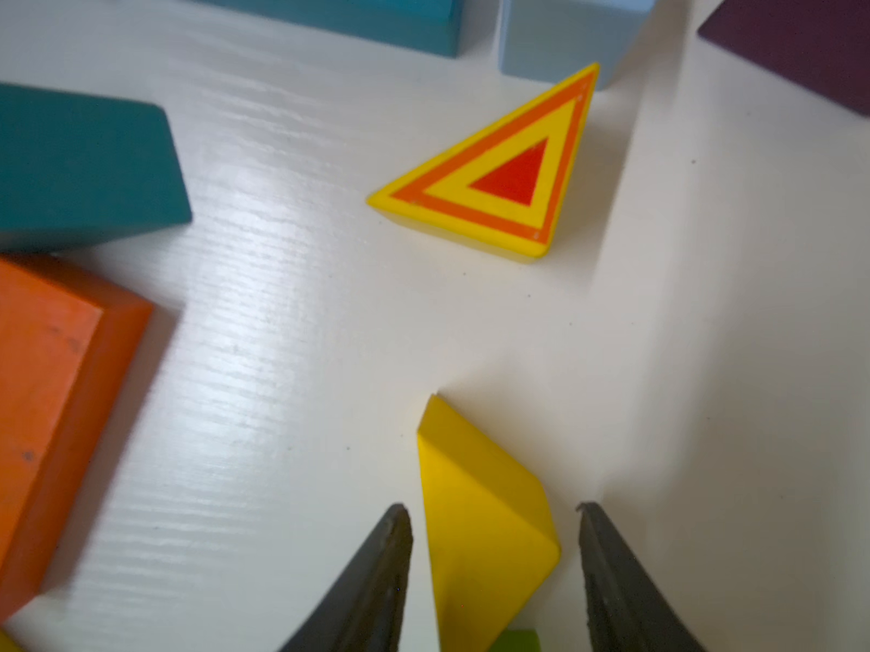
The striped triangle located at (502, 186) sideways from the fingers: how far? right: 0.2 centimeters
Robot self-check: advance 3 centimeters in gripper direction; still short of the striped triangle located at (502, 186)? Reply YES or NO. NO
What translation of the gripper, in its own frame, lands the fingertips on the yellow wedge located at (468, 468)? left: 0.5 centimeters, up: 2.1 centimeters and back: 0.1 centimeters
